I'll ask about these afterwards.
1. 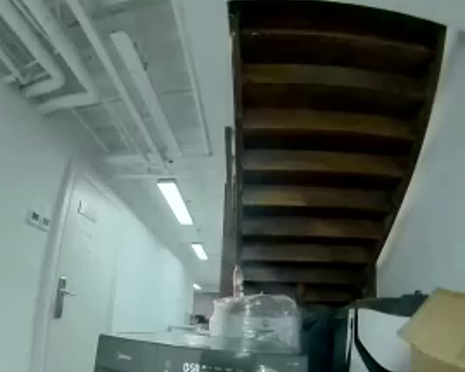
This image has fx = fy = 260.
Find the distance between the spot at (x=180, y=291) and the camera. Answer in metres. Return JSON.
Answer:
{"answer_m": 4.32}
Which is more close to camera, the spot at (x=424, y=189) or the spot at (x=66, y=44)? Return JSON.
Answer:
{"answer": "spot at (x=66, y=44)"}
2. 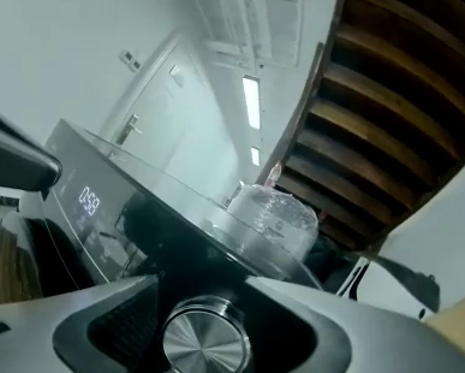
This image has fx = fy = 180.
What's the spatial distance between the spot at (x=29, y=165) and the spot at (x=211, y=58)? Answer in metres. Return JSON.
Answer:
{"answer_m": 2.51}
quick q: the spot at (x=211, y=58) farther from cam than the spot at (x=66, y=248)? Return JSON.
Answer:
{"answer": true}
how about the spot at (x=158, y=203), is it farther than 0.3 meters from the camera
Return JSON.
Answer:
{"answer": false}
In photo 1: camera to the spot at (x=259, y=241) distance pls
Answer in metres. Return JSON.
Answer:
{"answer_m": 2.24}
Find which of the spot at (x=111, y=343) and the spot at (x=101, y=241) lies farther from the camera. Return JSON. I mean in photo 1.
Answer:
{"answer": "spot at (x=101, y=241)"}
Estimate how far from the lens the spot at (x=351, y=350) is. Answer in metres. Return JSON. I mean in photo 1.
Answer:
{"answer_m": 1.28}
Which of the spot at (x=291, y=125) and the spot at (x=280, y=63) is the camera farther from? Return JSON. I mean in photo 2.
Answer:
{"answer": "spot at (x=291, y=125)"}
